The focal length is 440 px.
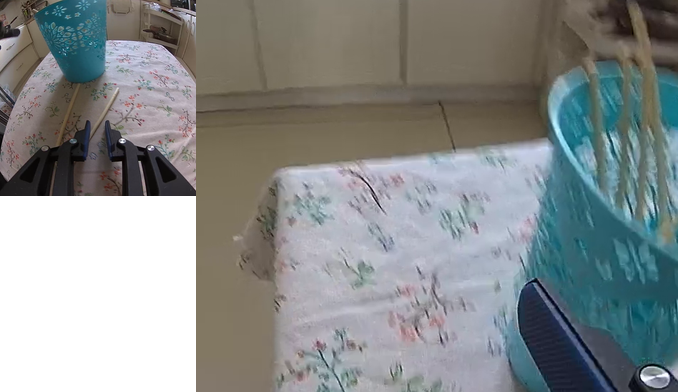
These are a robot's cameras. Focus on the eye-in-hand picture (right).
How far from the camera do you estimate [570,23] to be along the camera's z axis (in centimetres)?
93.4

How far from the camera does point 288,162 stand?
1.005 m

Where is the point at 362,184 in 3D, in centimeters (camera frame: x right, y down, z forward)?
(-5.9, -0.9, 34.8)

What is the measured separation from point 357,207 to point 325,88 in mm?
870

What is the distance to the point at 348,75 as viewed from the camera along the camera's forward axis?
1095 millimetres

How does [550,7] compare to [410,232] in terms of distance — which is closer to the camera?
[410,232]

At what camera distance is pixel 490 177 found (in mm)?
372

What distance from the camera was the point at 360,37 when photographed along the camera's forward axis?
40.30 inches

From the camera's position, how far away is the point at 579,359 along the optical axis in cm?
8.6

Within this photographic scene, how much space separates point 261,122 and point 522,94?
2.407ft

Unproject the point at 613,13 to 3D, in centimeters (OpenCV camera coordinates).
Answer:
(36.2, -33.9, 76.4)

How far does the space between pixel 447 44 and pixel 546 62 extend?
0.259 metres

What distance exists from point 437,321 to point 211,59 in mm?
1013

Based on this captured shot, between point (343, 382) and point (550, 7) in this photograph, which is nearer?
point (343, 382)

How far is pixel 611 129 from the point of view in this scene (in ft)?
0.693

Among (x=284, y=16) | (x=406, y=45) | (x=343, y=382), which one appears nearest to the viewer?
(x=343, y=382)

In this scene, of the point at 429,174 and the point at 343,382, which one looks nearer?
the point at 343,382

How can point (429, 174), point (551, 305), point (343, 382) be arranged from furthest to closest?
point (429, 174), point (343, 382), point (551, 305)

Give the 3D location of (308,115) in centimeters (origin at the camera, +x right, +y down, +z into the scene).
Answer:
(-34.3, -21.7, 113.3)

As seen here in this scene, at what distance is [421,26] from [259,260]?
77.8 cm

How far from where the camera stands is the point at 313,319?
10.17 inches

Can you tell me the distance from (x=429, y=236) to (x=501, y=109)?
37.74 inches

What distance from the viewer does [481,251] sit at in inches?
12.41
